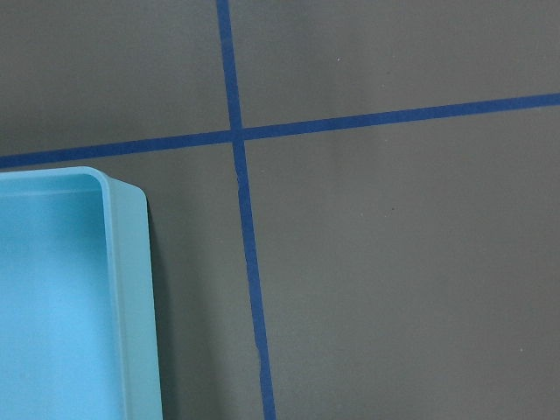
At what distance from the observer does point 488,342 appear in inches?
14.09

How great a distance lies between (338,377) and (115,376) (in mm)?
193

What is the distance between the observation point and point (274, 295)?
1.155 feet

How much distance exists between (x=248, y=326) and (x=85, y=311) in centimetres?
14.0

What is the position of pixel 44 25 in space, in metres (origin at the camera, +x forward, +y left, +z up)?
(0.338, 0.199, 0.154)

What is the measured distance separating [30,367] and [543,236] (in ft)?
1.514

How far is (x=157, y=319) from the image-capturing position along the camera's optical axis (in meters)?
0.350

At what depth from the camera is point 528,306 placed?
358mm

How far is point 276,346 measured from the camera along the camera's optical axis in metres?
0.354

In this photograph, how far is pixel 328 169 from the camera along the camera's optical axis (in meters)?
0.349

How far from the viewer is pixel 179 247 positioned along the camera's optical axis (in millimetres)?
348

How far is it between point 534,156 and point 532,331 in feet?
0.510

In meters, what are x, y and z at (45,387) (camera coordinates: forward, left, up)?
(0.346, 0.202, -0.154)

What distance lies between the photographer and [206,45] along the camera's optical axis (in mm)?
342

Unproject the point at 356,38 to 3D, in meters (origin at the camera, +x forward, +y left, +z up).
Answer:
(0.345, -0.065, 0.145)

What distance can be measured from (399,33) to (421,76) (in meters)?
0.041

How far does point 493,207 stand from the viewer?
353 mm

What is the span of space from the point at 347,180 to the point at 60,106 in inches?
9.93
